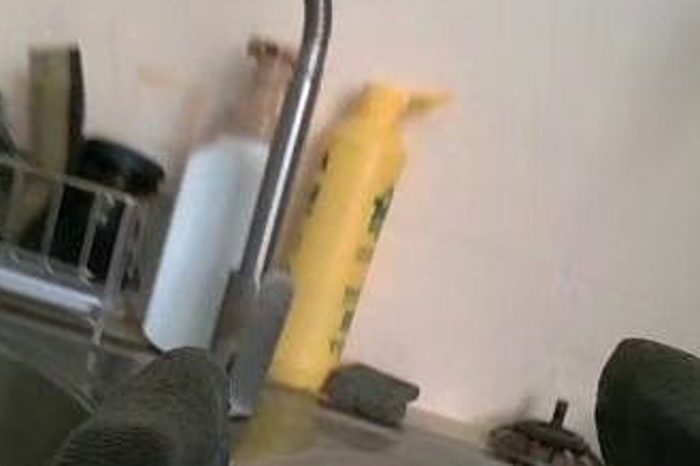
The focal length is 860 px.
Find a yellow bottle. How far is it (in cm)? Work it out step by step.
Pixel: (330, 254)
Endpoints: (279, 382), (398, 90)
Size in the image = √((398 − 279)² + (382 − 90)²) = 315 px
True size ≈ 19.1 cm
Distance from the camera = focal length × true size / size in the image = 860 × 19.1 / 315 = 52.1 cm
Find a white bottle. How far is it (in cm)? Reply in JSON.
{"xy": [222, 179], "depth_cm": 49.4}
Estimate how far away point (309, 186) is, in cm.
54.0
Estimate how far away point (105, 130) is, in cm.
54.7
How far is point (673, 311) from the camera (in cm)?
57.9
